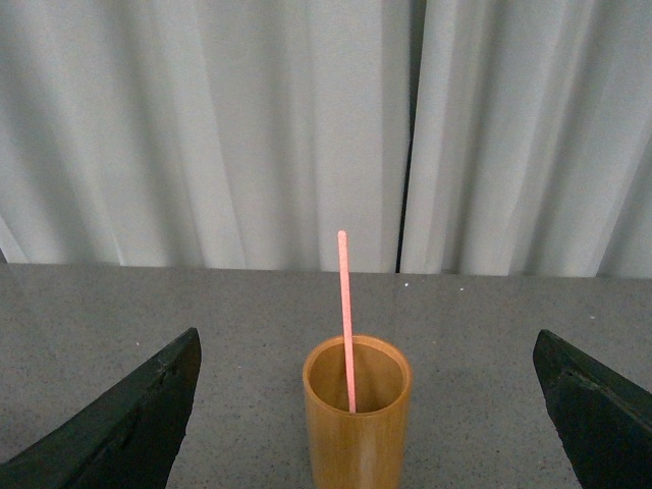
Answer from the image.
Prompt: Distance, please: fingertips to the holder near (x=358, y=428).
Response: Roughly 19.6cm.

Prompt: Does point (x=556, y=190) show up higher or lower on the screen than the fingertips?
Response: Higher.

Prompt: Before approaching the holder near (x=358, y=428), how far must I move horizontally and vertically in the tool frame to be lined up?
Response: 1.3cm right, 16.9cm down.

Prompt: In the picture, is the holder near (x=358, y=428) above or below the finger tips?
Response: Below.

